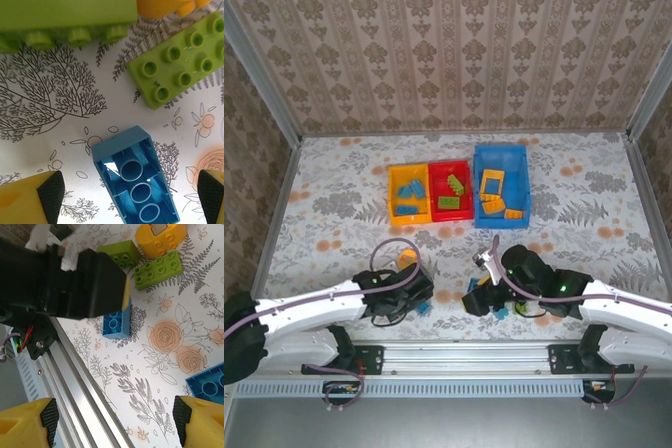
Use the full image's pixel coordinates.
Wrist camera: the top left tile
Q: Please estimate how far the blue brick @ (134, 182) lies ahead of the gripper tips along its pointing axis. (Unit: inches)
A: 0.2 inches
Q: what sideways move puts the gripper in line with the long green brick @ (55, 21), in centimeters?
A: 2.7 centimeters to the left
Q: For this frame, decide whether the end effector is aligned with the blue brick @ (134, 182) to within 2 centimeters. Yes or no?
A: yes
